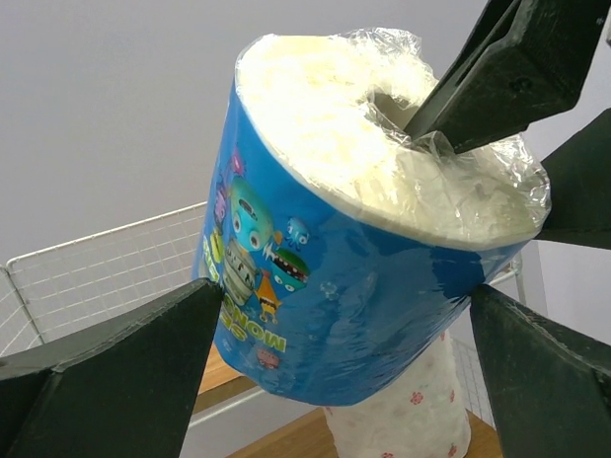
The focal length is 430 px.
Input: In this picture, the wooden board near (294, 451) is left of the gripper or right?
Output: Left.
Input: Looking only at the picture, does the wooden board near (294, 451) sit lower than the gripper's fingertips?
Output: Yes.
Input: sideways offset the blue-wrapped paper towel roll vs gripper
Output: Right 0.7cm.
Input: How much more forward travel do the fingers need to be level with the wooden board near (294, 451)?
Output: 1.3cm.
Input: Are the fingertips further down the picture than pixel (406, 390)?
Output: No.
